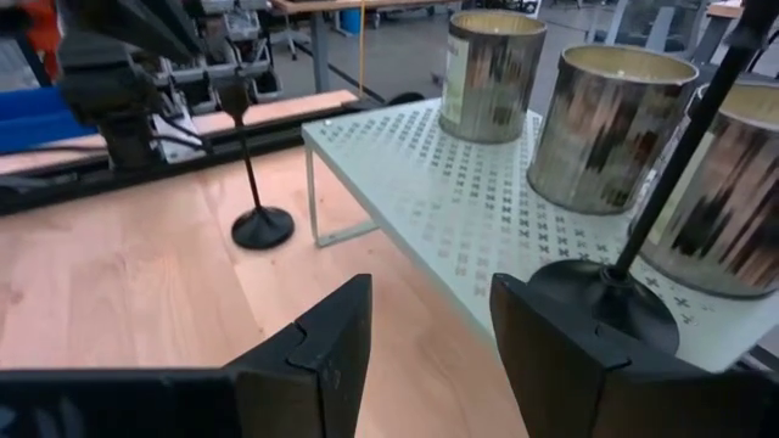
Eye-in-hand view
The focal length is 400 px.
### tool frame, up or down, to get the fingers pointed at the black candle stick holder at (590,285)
It's down.

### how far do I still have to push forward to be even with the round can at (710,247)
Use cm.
Around 8.2cm forward.

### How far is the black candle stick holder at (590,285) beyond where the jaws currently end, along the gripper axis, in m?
About 0.058m, forward only.

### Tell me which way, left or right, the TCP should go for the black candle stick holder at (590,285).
Should be right.

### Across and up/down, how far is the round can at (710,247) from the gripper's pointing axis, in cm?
Shift 14.7cm right and 2.4cm down.

